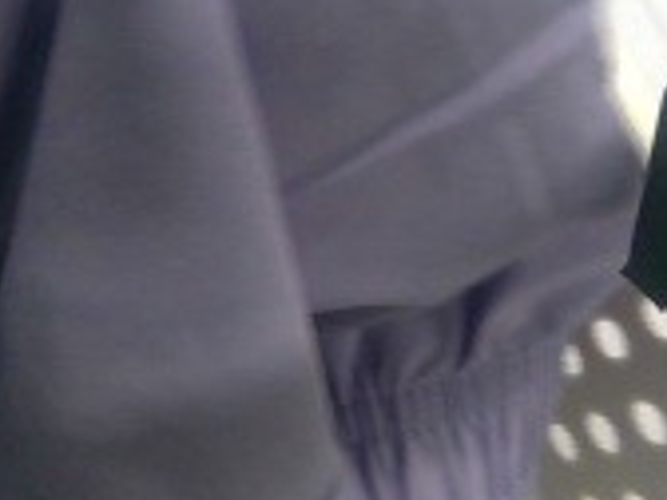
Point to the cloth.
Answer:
[180, 105]

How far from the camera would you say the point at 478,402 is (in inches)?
5.02

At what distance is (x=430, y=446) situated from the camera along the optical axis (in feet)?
0.420

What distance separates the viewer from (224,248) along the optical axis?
7.7cm

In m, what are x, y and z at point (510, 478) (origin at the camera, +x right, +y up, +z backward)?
(0.027, -0.035, -0.140)

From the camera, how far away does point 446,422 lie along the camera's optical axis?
0.417 ft

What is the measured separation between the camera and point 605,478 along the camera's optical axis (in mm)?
172

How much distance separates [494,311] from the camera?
0.371 feet

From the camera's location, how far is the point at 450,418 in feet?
0.416

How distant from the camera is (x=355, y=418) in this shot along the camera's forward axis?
0.122 metres

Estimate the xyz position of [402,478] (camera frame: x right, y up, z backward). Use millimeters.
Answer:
(9, -33, -129)
